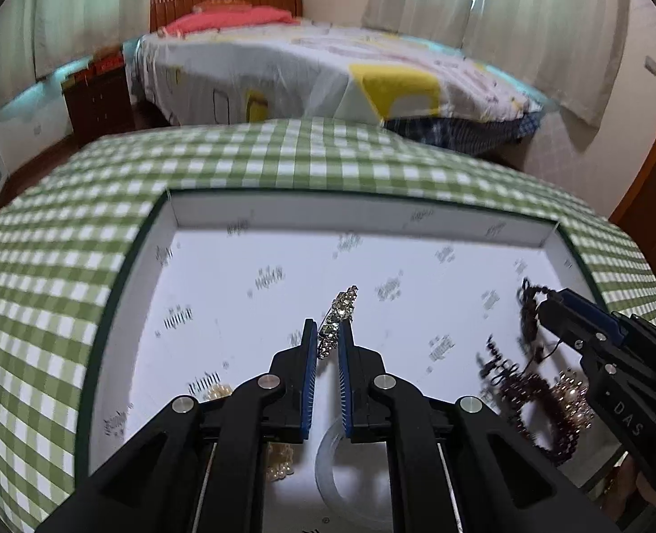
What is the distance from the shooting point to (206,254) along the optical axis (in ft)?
0.549

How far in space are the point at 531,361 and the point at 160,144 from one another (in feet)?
1.297

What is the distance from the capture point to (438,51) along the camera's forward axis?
1105mm

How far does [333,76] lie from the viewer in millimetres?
316

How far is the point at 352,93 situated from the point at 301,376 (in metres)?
0.353

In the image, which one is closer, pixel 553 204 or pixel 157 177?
pixel 157 177

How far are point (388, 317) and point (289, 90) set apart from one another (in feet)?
1.314

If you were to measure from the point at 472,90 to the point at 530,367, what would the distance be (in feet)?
2.528

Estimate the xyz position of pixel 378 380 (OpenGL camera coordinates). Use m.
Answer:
(0.015, -0.034, -0.077)

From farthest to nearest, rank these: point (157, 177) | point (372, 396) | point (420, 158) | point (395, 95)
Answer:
point (395, 95), point (420, 158), point (157, 177), point (372, 396)

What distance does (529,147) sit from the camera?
1.177 meters

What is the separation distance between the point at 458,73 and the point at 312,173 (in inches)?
31.60

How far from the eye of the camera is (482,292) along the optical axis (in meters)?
0.173

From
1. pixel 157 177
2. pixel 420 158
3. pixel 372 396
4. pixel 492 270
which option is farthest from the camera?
pixel 420 158

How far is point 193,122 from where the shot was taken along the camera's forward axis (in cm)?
75.5

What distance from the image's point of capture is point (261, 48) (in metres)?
0.386

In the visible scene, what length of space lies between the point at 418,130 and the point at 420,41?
1442 millimetres

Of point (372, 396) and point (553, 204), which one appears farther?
point (553, 204)

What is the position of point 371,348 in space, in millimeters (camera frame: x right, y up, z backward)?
(23, -43, -142)

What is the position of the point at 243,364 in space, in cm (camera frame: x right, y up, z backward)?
(-4.2, -4.9, -12.9)

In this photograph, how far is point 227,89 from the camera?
19.91 inches

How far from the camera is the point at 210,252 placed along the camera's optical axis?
169 mm

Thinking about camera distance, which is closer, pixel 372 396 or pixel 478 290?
pixel 372 396
